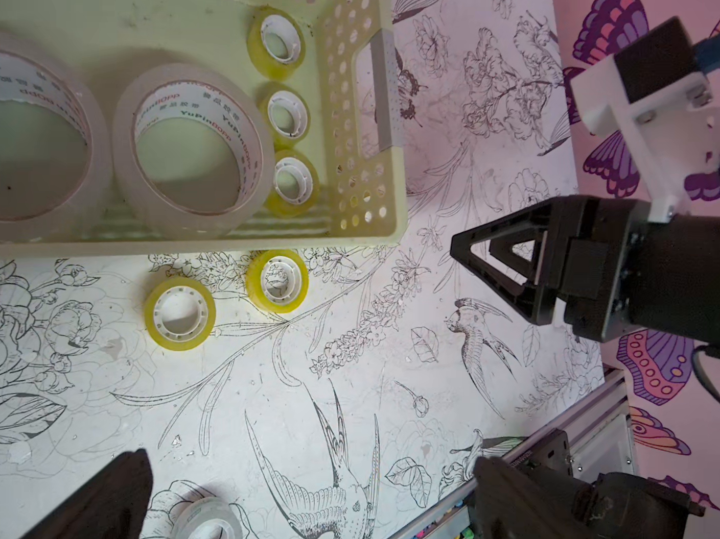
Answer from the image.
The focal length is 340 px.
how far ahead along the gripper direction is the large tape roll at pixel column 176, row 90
Approx. 7.3 inches.

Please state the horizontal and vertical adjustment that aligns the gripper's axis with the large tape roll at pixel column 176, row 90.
Left by 3.4 inches, then up by 3.5 inches.

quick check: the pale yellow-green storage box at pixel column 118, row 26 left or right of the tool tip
Left.

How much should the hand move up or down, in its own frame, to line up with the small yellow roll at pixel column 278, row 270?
Down by 1.4 inches.

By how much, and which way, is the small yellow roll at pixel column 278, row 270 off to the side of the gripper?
Left by 1.1 inches.

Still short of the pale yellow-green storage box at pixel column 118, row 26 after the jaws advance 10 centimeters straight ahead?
Yes.

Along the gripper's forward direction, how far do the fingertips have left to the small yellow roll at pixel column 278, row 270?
Approx. 7.8 inches.

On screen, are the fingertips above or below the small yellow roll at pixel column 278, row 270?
Below.

